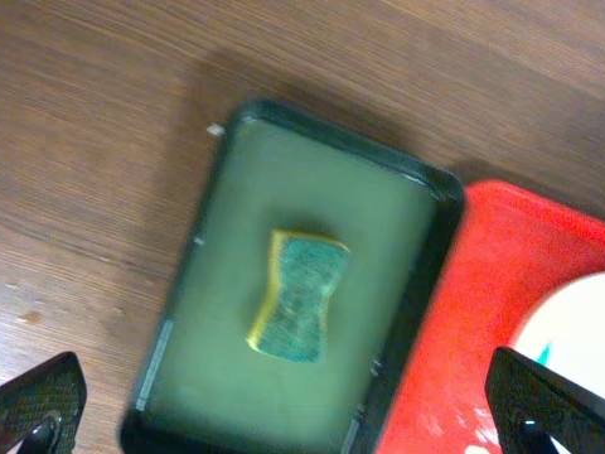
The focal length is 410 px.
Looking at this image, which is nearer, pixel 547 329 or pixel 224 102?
pixel 224 102

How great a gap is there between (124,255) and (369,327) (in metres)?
0.203

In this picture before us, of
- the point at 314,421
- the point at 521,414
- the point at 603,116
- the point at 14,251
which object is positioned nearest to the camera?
the point at 521,414

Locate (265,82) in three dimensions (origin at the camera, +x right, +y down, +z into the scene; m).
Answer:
(-0.029, -0.113, 0.318)

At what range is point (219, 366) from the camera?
0.321 m

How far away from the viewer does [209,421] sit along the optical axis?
0.323 metres

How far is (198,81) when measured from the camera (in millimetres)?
309

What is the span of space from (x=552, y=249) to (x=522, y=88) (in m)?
0.143

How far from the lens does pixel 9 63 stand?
28.6 centimetres

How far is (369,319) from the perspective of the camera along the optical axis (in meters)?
0.339

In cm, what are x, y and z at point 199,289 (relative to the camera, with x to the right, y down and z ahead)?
(-7.9, 4.8, 31.3)

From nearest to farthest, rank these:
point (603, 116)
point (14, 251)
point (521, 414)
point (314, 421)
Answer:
point (521, 414), point (14, 251), point (314, 421), point (603, 116)

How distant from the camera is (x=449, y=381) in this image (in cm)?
35.7

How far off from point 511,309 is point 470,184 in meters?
0.116

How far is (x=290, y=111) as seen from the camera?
0.965ft

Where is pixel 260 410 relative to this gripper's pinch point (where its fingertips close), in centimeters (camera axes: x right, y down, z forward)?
(-3.0, 11.5, 23.4)

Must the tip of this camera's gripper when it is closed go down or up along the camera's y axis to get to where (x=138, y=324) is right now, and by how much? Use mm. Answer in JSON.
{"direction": "down", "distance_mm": 42}

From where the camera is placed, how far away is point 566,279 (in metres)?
0.372

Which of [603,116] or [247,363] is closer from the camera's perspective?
[247,363]

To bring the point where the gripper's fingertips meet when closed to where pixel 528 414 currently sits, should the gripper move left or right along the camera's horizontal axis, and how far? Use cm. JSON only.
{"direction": "right", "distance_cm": 4.9}

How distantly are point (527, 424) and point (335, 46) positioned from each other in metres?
0.305

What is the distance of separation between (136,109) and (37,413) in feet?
0.883

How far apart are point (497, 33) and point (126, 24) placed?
30.0cm

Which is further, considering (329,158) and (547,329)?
(547,329)

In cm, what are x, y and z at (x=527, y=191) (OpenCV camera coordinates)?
(19.6, -3.1, 36.2)

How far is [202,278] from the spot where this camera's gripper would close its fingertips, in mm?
230

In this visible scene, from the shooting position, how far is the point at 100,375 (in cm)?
30.9
